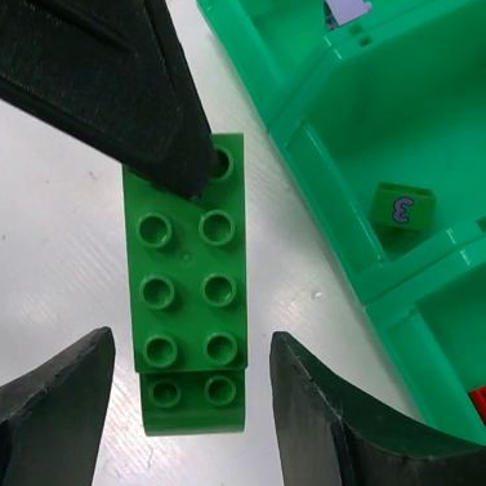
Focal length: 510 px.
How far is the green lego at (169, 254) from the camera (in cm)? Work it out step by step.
Real span ~ 3.0 cm
Endpoints: (128, 256), (244, 252)
Span in the image = sqrt((244 - 128)**2 + (256 - 252)**2) = 116 px
Depth = focal length * real span / span in the image = 510 * 3.0 / 116 = 13.2 cm
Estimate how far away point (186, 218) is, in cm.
12.7
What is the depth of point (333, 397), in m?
0.094
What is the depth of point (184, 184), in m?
0.118
